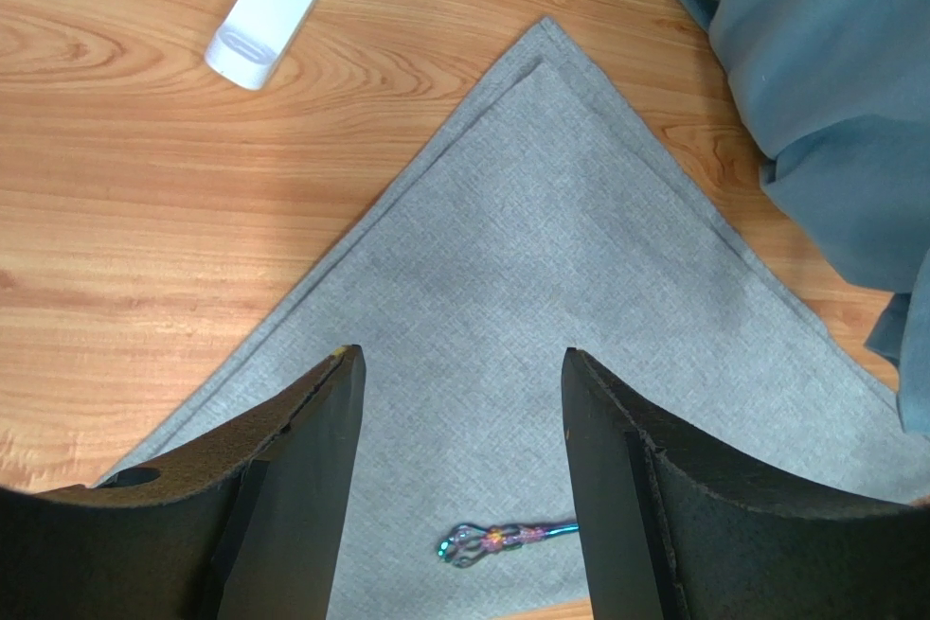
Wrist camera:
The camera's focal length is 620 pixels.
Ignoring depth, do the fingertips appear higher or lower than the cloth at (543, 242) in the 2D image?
lower
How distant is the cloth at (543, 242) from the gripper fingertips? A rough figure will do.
0.23 m
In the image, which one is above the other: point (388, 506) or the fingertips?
the fingertips
